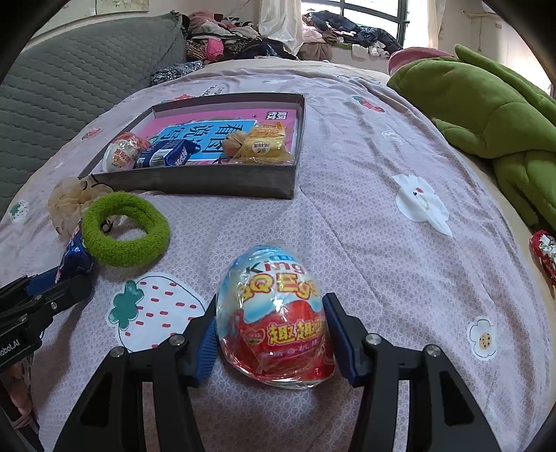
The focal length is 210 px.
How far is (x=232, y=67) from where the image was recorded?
818 millimetres

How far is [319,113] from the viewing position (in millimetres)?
307

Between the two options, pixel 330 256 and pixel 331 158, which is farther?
pixel 331 158

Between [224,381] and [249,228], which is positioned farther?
[249,228]

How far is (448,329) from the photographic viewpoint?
0.324 ft

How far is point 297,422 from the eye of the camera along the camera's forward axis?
7.9cm

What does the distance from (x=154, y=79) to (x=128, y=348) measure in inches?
52.66

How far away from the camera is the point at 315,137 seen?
10.07 inches

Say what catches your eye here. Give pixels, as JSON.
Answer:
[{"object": "red wrapper", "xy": [546, 253]}]

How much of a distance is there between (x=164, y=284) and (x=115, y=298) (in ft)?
0.139

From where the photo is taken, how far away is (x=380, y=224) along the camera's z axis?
163mm

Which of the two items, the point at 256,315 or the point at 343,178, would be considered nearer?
the point at 256,315

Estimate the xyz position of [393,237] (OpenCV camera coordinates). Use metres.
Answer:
(0.094, -0.005, 0.153)

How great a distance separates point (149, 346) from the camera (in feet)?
0.326

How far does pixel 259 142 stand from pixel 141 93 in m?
0.794

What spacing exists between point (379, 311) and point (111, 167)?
0.995ft

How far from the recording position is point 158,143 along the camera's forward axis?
21.5 centimetres

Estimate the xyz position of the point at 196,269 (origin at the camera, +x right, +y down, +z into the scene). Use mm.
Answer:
(-54, 18, 138)
